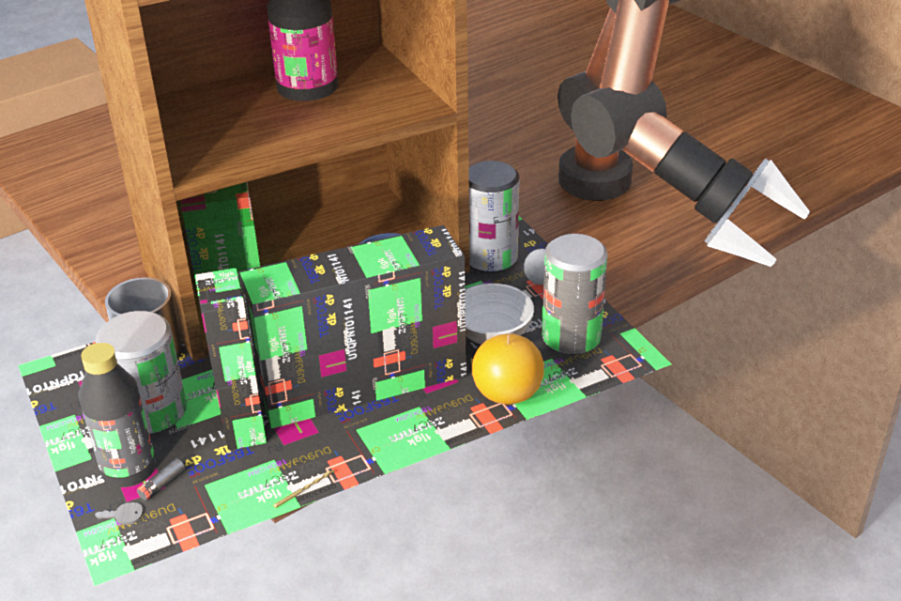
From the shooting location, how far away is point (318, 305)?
1145mm

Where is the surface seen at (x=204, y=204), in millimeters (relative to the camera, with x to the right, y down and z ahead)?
(-275, -107, 1309)

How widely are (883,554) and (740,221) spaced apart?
95.0 centimetres

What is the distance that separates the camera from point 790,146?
1.65m

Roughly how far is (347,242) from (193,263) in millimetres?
198

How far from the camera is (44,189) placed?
1592 millimetres

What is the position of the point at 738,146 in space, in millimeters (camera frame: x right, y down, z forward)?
(403, -215, 1645)

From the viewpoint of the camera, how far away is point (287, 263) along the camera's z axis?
1168mm

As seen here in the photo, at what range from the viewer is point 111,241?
149.0cm

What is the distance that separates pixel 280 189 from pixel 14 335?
1.46 meters

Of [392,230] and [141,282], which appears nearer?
[141,282]

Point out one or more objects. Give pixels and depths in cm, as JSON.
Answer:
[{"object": "battery", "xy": [160, 479], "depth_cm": 114.5}, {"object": "box", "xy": [356, 324], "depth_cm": 117.6}]

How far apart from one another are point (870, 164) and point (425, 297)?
75.0 centimetres

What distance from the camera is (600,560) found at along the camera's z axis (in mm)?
2143

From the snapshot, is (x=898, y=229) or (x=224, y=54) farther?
(x=898, y=229)

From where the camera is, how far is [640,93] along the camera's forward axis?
1.33 meters

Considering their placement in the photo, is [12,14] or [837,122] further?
[12,14]

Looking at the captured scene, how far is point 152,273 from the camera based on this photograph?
139.1 cm
